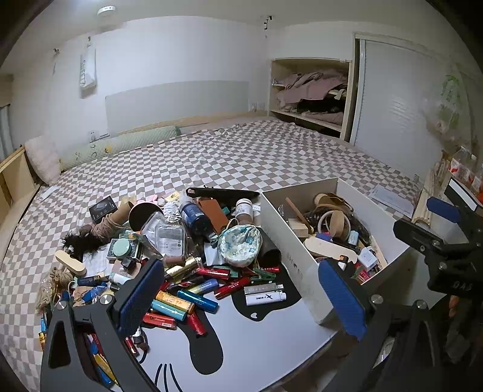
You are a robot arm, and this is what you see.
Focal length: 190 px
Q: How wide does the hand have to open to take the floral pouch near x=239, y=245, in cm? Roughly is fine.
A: About 10 cm
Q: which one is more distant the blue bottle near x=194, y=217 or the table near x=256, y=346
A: The blue bottle
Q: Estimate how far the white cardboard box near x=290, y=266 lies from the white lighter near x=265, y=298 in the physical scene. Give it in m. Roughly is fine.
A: About 0.08 m
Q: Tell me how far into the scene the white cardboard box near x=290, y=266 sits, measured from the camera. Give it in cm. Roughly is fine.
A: About 36 cm
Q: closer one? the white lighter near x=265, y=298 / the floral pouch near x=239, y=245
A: The white lighter
